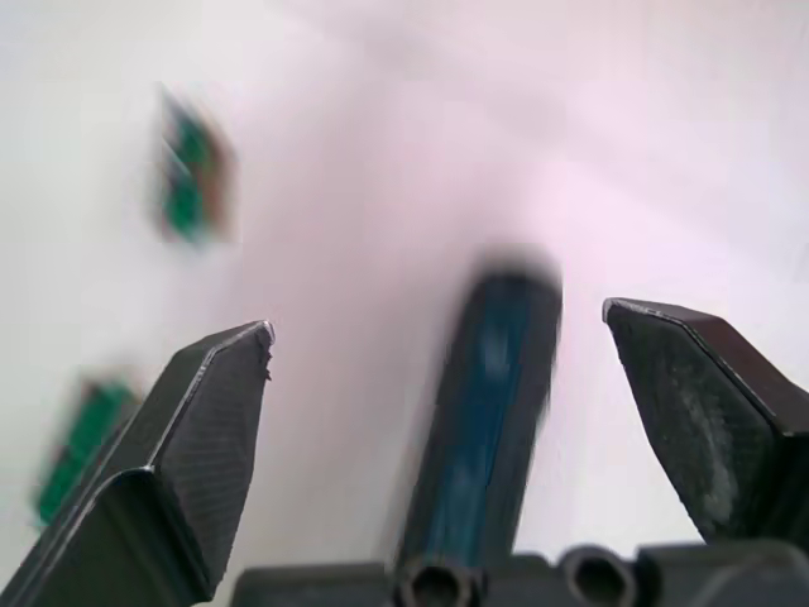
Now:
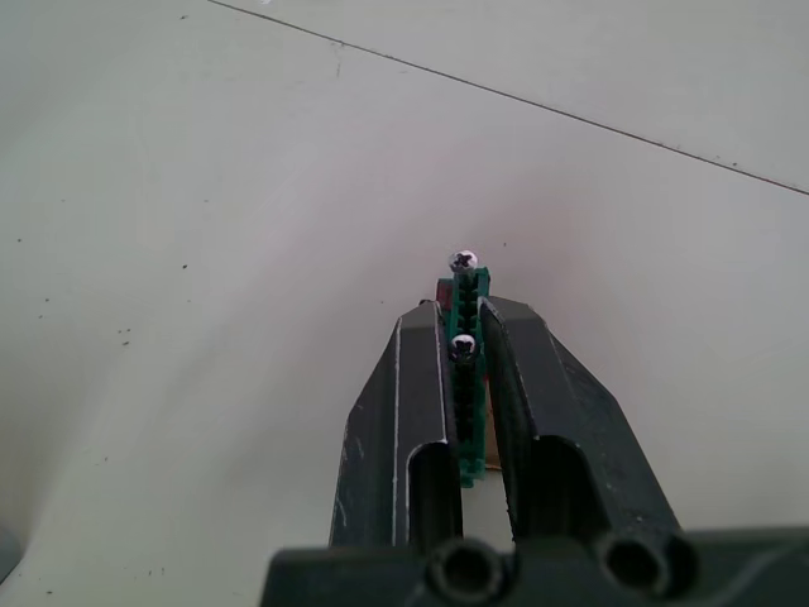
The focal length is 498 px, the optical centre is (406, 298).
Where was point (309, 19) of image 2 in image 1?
out of view
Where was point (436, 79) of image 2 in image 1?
out of view
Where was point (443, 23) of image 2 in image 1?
out of view
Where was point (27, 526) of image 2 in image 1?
out of view
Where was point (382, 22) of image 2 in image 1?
out of view
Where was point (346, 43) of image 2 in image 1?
out of view
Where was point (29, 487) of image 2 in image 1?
out of view
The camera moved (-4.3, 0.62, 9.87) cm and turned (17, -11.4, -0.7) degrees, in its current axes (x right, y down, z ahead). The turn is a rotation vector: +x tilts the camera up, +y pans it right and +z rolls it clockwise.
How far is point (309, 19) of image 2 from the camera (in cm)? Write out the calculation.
Match in image 1: out of view, so can't triangulate
Depth by eye ≈ 18.2 cm
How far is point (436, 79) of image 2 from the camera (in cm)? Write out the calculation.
Match in image 1: out of view, so can't triangulate
Depth by eye ≈ 16.2 cm
